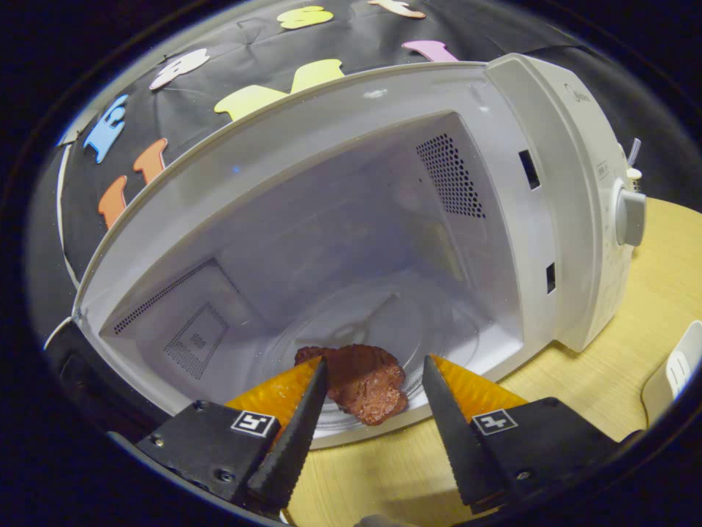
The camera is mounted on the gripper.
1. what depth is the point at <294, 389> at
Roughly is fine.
0.10 m
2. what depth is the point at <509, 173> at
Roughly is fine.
0.09 m
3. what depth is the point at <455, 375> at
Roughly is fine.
0.10 m
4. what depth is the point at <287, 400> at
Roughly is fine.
0.09 m
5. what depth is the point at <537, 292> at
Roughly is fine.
0.12 m
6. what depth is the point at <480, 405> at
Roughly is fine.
0.07 m
